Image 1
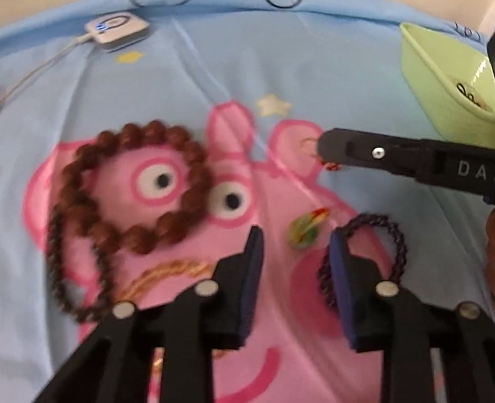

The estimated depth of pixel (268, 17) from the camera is 0.294 metres.
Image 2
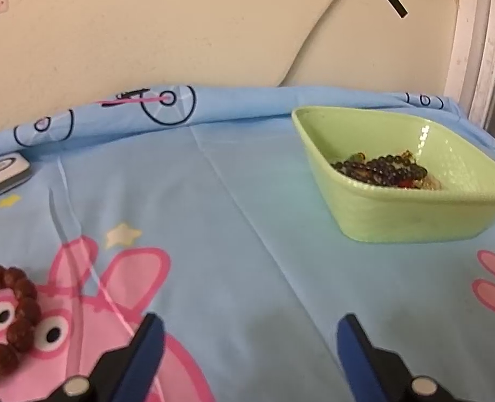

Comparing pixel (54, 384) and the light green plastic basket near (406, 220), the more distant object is the light green plastic basket near (406, 220).
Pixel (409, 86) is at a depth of 0.546 metres.
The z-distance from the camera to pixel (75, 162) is 0.329 metres.
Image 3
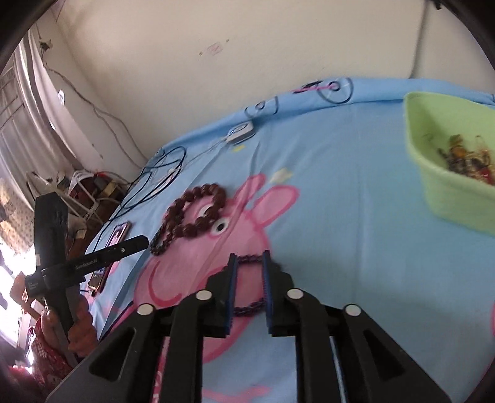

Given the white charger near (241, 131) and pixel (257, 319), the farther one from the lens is the white charger near (241, 131).
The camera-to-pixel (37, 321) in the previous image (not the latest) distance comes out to 0.155 metres.
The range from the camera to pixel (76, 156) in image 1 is 0.150 metres.
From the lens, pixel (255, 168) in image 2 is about 0.314 metres away.
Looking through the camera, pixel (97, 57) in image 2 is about 0.357 metres away.
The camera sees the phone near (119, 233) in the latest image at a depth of 0.336 metres.
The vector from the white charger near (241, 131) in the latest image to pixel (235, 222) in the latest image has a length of 0.250 metres.
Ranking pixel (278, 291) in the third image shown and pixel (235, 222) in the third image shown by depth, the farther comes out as pixel (235, 222) in the third image shown.
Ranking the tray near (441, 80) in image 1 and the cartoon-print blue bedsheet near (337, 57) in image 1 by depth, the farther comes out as the cartoon-print blue bedsheet.
